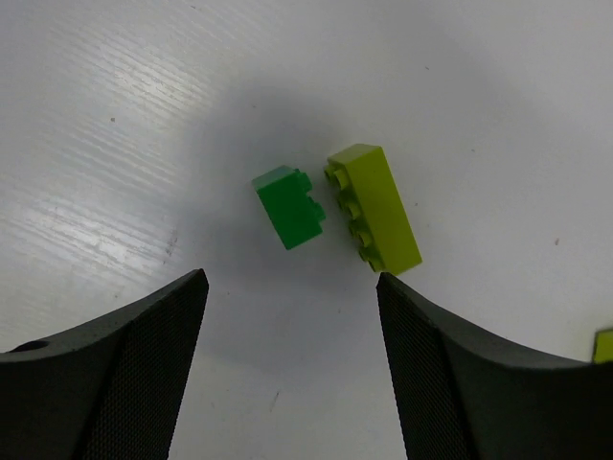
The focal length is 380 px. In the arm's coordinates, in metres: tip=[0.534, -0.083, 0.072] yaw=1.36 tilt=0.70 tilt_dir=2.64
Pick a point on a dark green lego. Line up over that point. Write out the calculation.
Dark green lego: pixel (282, 189)
Spot straight below the gripper: (271, 244)
Gap right in the picture: about 0.000 m
Gap up in the picture: about 0.032 m
Picture right, in the arm's axes = (cos(yaw), sin(yaw)) = (cos(1.36), sin(1.36)) = (0.209, 0.978)
Picture up, in the arm's axes = (-sin(yaw), cos(yaw)) = (-0.978, 0.209)
Move = gap right * picture right + gap up * picture up = 0.000 * (0.209, 0.978) + 0.032 * (-0.978, 0.209) = (-0.031, 0.007) m
Goal = tip + move = (0.534, -0.083) + (-0.031, 0.007) = (0.503, -0.076) m
Length of the move = sqrt((-0.031)^2 + 0.007^2) = 0.032 m
Lined up to begin with (within 0.02 m)? 0.032 >= 0.02, so no
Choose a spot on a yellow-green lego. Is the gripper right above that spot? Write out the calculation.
Yellow-green lego: pixel (358, 172)
Spot straight below the gripper: (271, 244)
Gap right in the picture: about 0.036 m
Gap up in the picture: about 0.039 m
Picture right, in the arm's axes = (cos(yaw), sin(yaw)) = (cos(1.36), sin(1.36)) = (0.209, 0.978)
Picture up, in the arm's axes = (-sin(yaw), cos(yaw)) = (-0.978, 0.209)
Move = gap right * picture right + gap up * picture up = 0.036 * (0.209, 0.978) + 0.039 * (-0.978, 0.209) = (-0.031, 0.043) m
Goal = tip + move = (0.534, -0.083) + (-0.031, 0.043) = (0.503, -0.040) m
Length of the move = sqrt((-0.031)^2 + 0.043^2) = 0.053 m
Lined up (within 0.02 m)? 0.053 >= 0.02, so no
